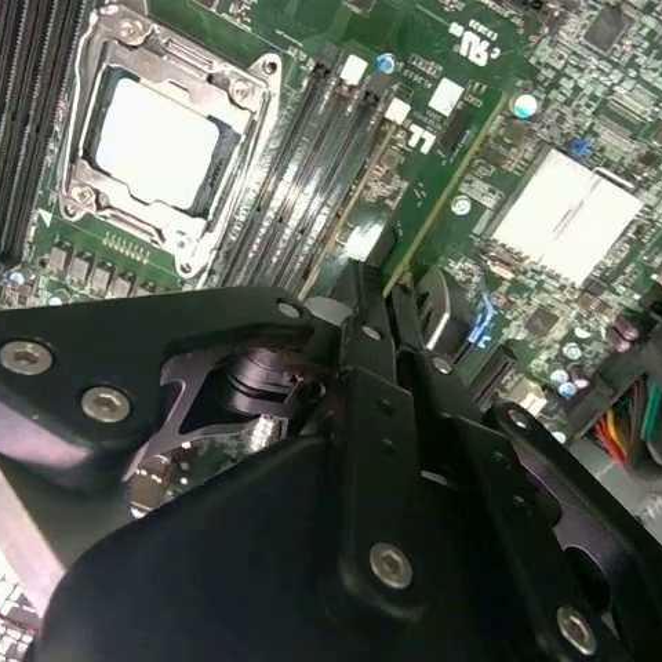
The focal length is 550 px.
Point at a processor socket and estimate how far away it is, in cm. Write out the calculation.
Location: (168, 127)
Endpoints: (130, 231), (191, 40)
Apparent span = √((191 − 130)² + (231 − 40)²) = 201 px
Physical span ≈ 8.3 cm
Distance = focal length × physical span / apparent span = 550 × 8.3 / 201 = 22.7 cm
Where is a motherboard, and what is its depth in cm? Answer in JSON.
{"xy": [524, 155], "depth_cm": 21.6}
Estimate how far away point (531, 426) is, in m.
0.119
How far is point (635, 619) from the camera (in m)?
0.083
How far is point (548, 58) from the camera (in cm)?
19.9
